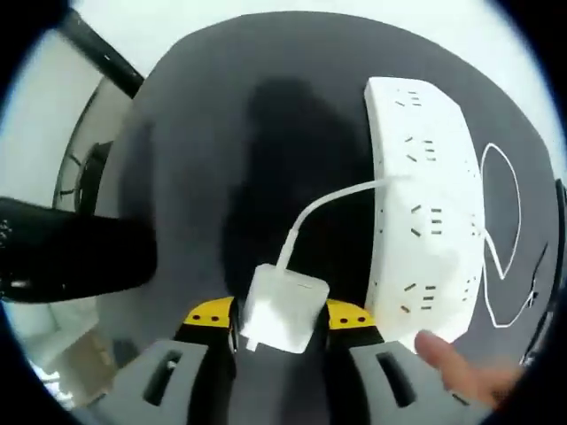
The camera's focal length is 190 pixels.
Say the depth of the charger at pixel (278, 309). approx. 9.2 centimetres
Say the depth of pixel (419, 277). approx. 8.0 centimetres
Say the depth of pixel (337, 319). approx. 7.8 centimetres
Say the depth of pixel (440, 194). approx. 8.3 centimetres
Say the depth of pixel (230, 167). approx. 13.8 centimetres
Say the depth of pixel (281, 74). approx. 14.9 centimetres
